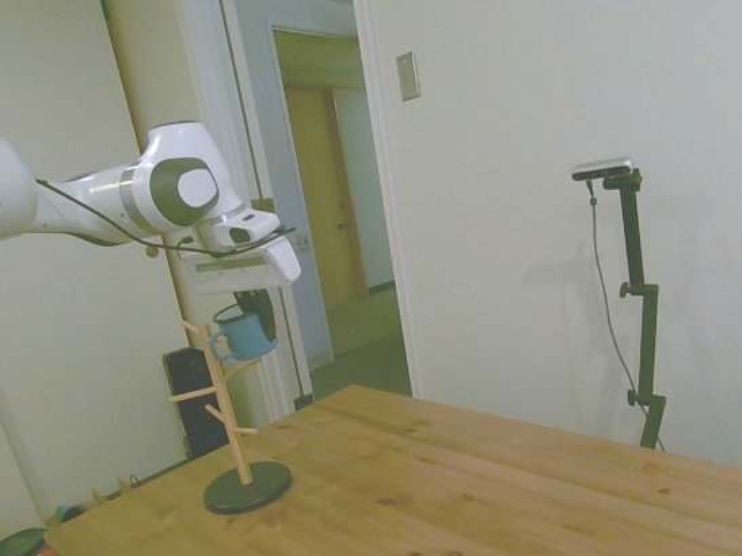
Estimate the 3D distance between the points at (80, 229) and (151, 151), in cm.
13.5
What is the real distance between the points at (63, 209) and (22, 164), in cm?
17.3
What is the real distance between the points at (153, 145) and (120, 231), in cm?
11.9
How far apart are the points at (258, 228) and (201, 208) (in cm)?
8.4
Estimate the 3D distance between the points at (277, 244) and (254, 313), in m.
0.146
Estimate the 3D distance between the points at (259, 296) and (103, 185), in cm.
25.8
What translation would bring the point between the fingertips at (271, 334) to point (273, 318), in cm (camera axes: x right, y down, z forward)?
0.6, -2.7, -1.2
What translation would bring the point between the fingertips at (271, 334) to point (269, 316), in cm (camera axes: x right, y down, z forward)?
0.2, -2.9, -2.2
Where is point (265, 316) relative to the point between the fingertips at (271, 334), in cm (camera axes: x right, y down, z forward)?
-0.1, -2.9, -3.2
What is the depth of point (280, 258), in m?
0.781
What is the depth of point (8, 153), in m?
0.482
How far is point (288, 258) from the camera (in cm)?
79.5
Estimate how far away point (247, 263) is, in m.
0.809
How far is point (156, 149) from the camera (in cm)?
68.4
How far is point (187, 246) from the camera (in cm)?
84.9
